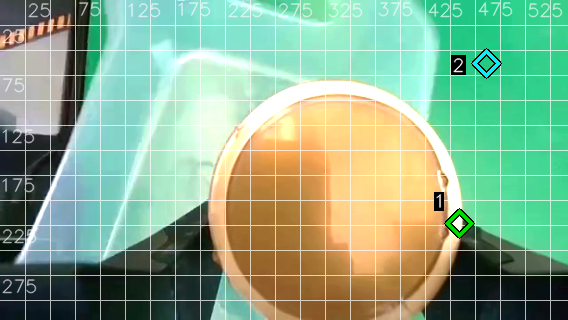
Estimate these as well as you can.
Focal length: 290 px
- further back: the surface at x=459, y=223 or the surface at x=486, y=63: surface at x=486, y=63
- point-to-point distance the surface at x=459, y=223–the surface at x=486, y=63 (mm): 169
